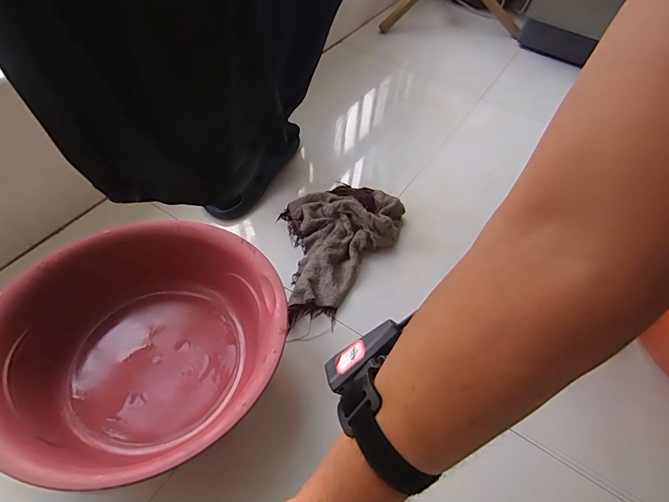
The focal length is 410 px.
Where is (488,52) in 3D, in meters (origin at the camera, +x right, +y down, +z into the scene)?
(0.531, -0.685, 1.434)

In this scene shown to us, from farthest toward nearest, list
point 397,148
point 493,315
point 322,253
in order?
1. point 397,148
2. point 322,253
3. point 493,315

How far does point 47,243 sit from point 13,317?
9.34 inches

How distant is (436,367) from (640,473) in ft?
2.97

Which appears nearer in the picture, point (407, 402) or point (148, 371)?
point (407, 402)

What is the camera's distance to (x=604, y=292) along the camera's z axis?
17.2 centimetres

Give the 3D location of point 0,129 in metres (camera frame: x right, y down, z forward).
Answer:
(-0.557, -0.202, 0.688)

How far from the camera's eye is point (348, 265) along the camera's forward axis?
0.73m

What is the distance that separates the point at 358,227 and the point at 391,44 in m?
1.00

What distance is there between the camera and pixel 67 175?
76.6cm

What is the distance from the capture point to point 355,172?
2.01 m

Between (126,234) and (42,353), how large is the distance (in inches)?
7.73

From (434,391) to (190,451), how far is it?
0.35m

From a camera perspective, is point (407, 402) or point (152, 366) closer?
point (407, 402)

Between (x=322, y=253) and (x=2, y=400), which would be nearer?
(x=2, y=400)

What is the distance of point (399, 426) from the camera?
23.2 centimetres

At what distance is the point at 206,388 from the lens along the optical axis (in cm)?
59.5

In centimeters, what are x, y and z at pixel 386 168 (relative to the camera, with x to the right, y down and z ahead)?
(25.1, -39.8, 199.3)

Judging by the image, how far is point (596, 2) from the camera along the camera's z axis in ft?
3.64

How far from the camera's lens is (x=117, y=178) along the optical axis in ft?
1.01

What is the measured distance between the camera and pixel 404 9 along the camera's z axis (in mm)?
1287

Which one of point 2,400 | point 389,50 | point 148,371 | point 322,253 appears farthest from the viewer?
point 389,50

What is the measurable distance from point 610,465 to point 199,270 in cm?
95.6
